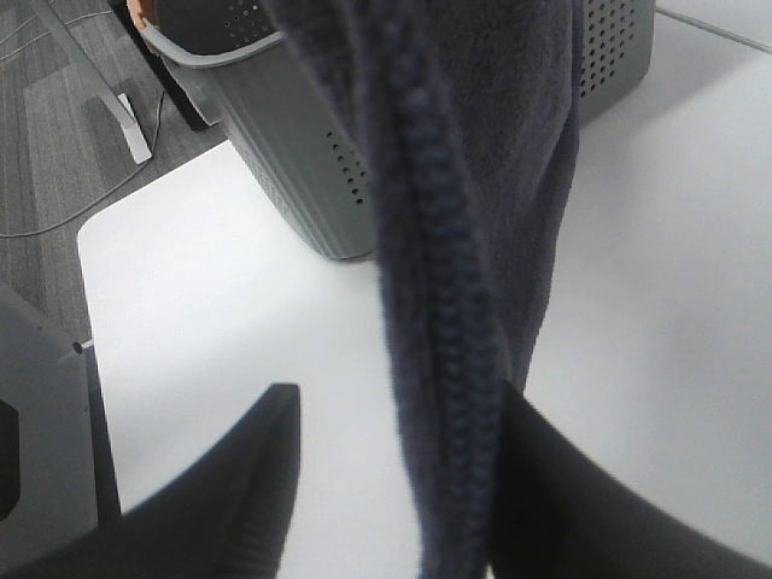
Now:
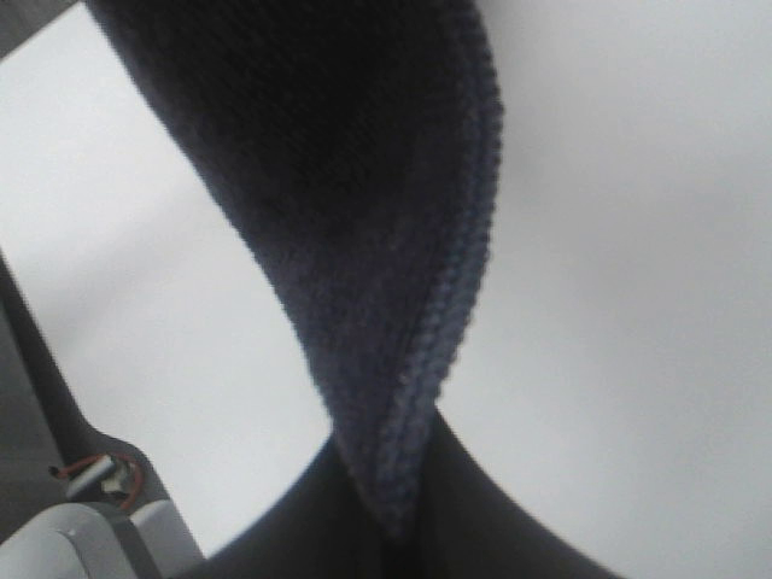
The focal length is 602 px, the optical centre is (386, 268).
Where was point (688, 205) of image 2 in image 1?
out of view
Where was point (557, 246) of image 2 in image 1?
[688, 438]
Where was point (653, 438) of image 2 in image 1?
out of view
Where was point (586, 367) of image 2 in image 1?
out of view
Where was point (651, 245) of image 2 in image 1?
out of view
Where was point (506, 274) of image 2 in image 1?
[620, 463]
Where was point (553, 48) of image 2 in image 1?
[682, 221]
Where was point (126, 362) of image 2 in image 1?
hidden
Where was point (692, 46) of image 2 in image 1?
out of view
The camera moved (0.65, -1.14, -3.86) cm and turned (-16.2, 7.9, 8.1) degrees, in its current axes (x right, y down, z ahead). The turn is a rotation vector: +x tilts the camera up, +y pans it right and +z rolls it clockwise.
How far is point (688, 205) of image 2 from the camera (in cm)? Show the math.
Same point in image 1: out of view, so can't triangulate
Depth ≈ 37.4 cm
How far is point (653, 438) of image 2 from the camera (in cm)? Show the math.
Same point in image 1: out of view, so can't triangulate
Depth ≈ 33.4 cm
